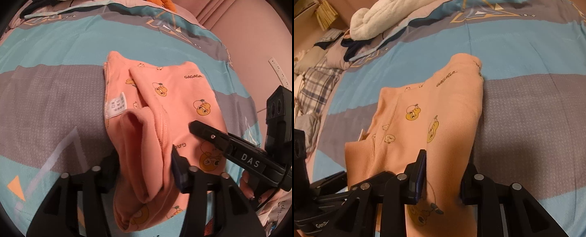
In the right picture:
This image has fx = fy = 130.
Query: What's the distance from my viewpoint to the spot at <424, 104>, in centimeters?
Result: about 16.2cm
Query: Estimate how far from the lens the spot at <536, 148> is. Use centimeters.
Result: about 10.4cm
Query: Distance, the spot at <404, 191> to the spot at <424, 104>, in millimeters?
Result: about 114mm
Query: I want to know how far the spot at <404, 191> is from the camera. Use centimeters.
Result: about 6.8cm
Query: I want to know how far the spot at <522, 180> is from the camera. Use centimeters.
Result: about 9.6cm
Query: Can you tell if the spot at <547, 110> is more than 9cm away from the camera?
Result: yes
